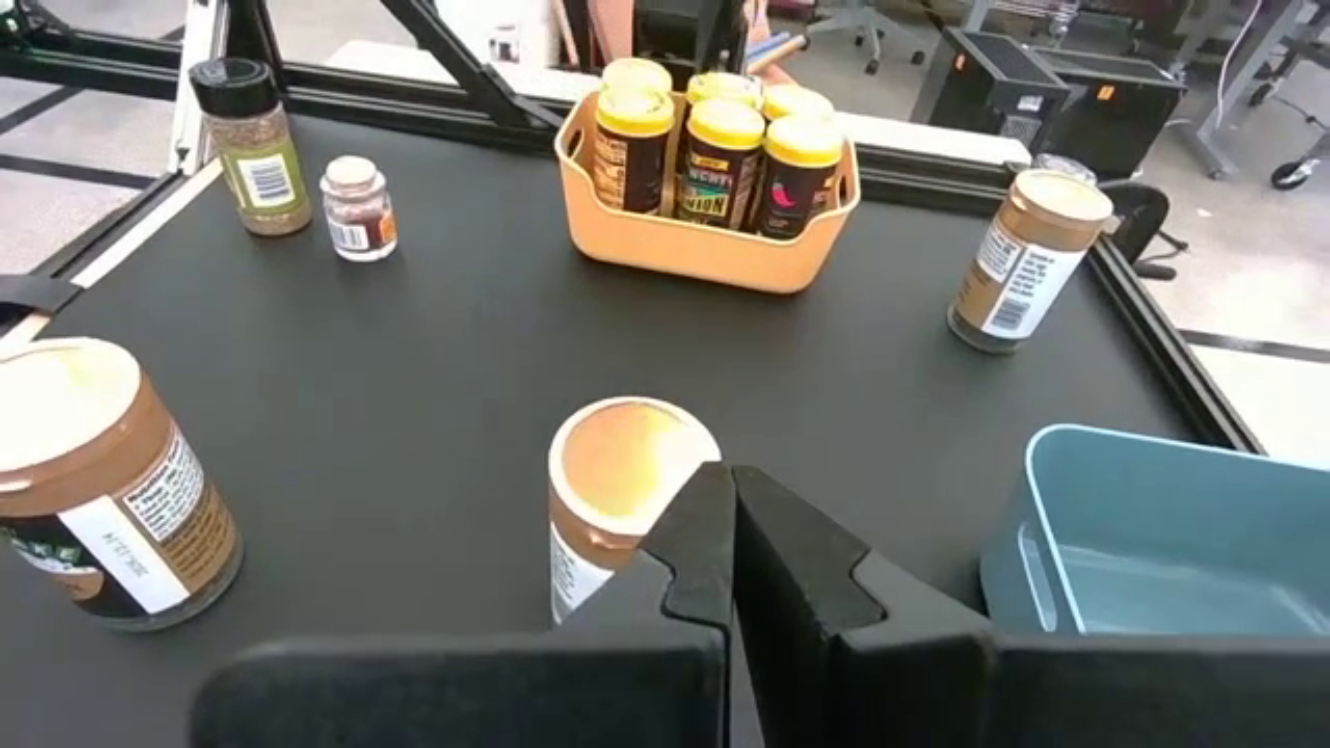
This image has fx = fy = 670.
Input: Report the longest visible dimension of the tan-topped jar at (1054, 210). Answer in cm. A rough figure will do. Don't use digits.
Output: Twelve centimetres
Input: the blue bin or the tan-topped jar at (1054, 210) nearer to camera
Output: The blue bin
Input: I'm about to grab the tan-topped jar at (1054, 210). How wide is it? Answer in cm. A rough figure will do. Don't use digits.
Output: Six centimetres
